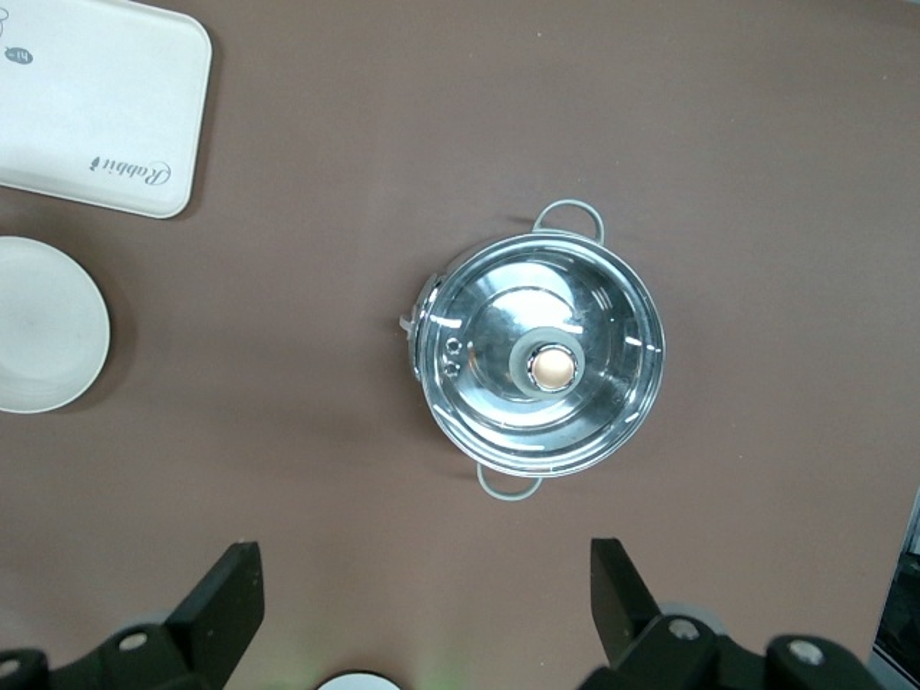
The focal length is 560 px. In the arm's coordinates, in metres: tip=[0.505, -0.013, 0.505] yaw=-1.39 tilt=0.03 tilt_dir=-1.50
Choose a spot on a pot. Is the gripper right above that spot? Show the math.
Pot: at (542, 367)
Going straight down, the gripper lands at: (437, 360)
Error right in the picture ≈ 0.094 m
Error up in the picture ≈ 0.001 m
Picture right, in the arm's axes = (cos(yaw), sin(yaw)) = (cos(-1.39), sin(-1.39)) = (0.180, -0.984)
Picture up, in the arm's axes = (-sin(yaw), cos(yaw)) = (0.984, 0.180)
Move = error right × picture right + error up × picture up = 0.094 × (0.180, -0.984) + 0.001 × (0.984, 0.180) = (0.018, -0.092) m
New position = tip + move = (0.505, -0.013) + (0.018, -0.092) = (0.523, -0.105) m
Length of the move = √(0.018² + (-0.092)²) = 0.094 m
Lined up (within 0.02 m)? 0.094 ≥ 0.02, so no
